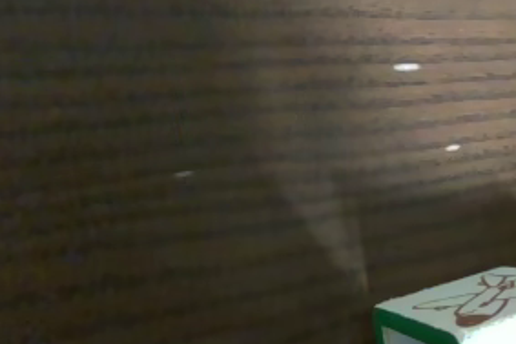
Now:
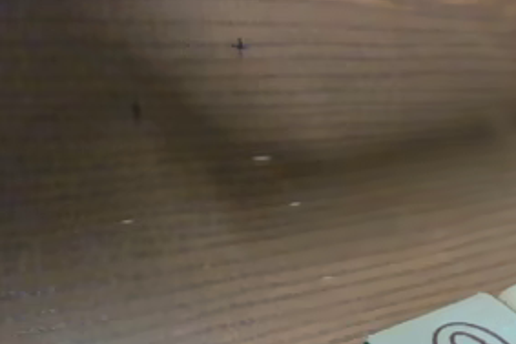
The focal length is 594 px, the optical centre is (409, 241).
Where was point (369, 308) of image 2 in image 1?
out of view
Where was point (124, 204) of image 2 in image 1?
[179, 142]
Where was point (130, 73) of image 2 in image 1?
out of view
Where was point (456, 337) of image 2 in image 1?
moved
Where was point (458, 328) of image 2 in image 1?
moved
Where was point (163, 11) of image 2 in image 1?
out of view
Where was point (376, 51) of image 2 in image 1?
out of view
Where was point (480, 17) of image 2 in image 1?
out of view
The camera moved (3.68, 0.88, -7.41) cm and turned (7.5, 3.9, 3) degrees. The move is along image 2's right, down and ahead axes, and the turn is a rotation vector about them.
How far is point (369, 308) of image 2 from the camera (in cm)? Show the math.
In image 1: out of view, so can't triangulate
Depth: about 20.7 cm
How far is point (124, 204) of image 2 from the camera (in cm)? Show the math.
In image 1: (179, 142)
Lens distortion: small
Without the rotation = (179, 142) rotated by (-7.5, -3.9, -3) degrees = (131, 232)
Shift in y = 232 - 204 = 28 px
Pixels from centre = 232 - 241 = -9 px
Depth = (focal length * move down - pixels from centre * move ahead) / shift = (594 * 0.88 - (-9) * (-7.41)) / 28 = (522.72 - 66.69) / 28 = 456.03 / 28 = 16.3 cm
